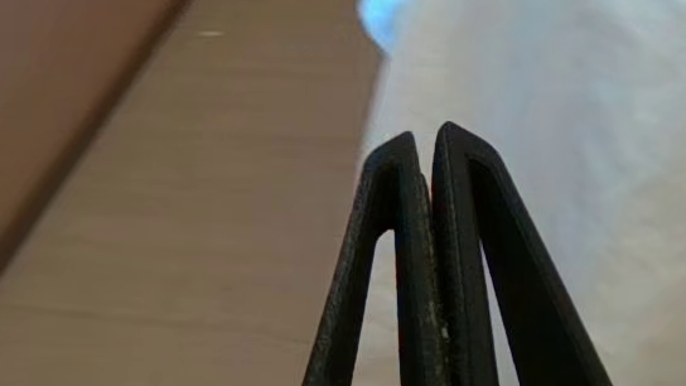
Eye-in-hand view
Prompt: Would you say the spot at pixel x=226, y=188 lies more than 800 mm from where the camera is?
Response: yes

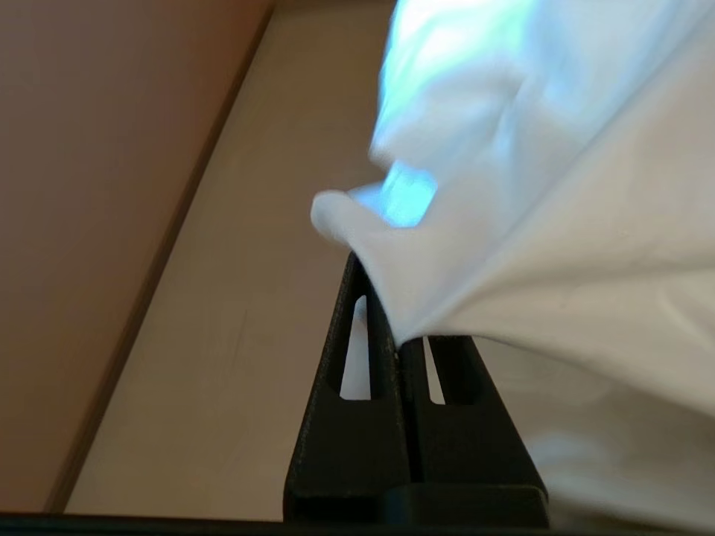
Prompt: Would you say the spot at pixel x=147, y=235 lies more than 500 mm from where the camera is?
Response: yes

